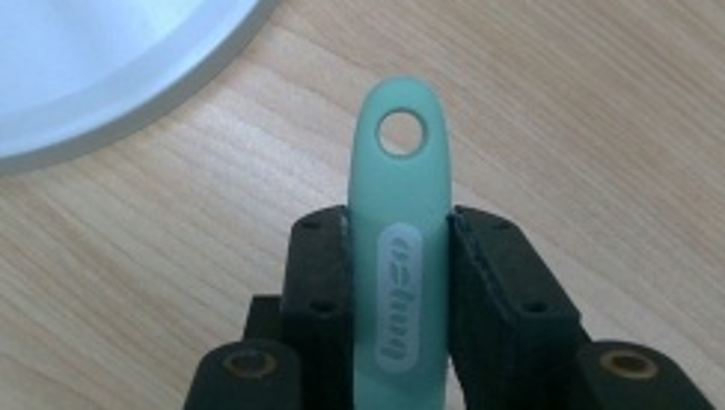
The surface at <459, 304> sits 9.6 centimeters from the camera.
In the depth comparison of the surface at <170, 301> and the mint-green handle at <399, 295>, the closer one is the mint-green handle at <399, 295>.
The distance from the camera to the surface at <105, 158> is 17.7 centimeters.
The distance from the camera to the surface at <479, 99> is 18.7 centimeters.
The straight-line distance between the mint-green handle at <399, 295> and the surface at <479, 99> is 10.1 centimeters.
